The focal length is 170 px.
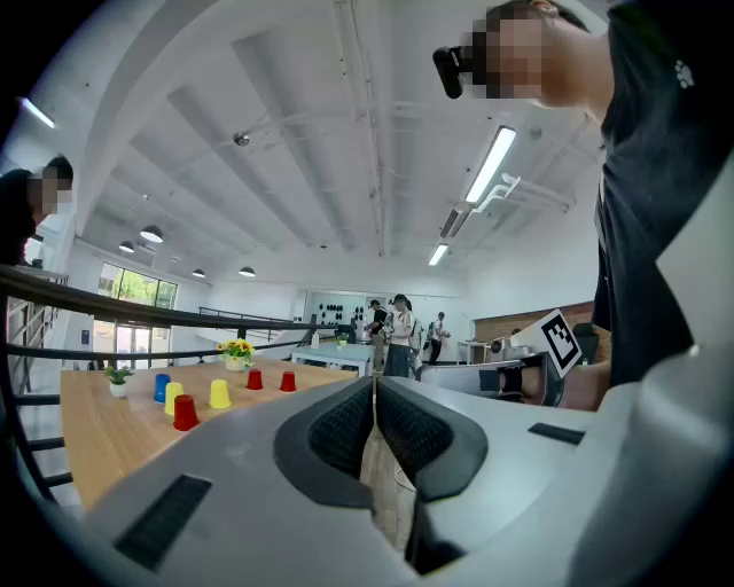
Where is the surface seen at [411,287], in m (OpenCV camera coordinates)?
(1.302, -0.185, 5.565)

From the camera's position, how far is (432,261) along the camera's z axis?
4427 mm

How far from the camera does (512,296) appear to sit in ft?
10.735

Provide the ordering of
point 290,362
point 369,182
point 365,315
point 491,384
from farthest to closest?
point 365,315
point 369,182
point 290,362
point 491,384

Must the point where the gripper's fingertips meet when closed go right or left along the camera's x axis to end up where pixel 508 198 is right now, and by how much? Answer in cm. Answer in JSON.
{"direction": "right", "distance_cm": 198.2}

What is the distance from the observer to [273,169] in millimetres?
2678

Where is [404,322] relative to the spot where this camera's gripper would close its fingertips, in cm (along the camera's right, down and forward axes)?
(45.3, 36.5, 226.4)

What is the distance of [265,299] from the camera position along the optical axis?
5580 millimetres

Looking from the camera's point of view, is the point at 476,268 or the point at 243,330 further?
the point at 476,268

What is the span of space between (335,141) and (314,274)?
4307mm

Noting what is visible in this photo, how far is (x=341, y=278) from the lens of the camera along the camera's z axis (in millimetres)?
5789

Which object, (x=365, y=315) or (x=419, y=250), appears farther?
(x=365, y=315)

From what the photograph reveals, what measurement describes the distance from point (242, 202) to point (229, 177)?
0.898 m

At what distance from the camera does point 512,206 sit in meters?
2.510

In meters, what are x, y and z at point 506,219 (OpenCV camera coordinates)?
(2.768, -1.507, 2.872)

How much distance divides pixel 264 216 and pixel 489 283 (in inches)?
252.40

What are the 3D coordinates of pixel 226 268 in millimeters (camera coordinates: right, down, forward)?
(-5736, -955, 5684)

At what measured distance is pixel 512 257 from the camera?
3333mm

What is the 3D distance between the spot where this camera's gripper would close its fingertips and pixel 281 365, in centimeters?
117.2

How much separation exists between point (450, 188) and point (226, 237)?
6.614 metres

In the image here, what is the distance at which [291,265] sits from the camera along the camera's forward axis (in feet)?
19.214

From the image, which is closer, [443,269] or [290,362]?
[290,362]

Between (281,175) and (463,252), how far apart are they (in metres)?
4.955

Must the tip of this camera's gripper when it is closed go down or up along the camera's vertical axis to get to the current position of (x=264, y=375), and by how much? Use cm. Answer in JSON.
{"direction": "down", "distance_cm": 37.7}

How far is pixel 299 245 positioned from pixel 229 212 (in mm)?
2611

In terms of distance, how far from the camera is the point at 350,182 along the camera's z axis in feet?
9.681

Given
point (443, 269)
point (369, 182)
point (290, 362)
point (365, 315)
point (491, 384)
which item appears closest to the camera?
point (491, 384)
